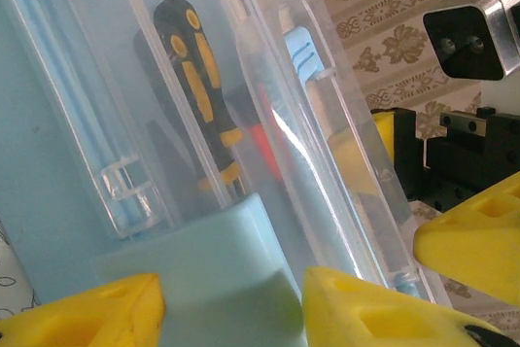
> The light-blue latch at pixel [211, 294]: lateral and vertical shift needed to align the TCP? In centimetres, please. Use signs: + is left and up.
[+0.5, +0.0]
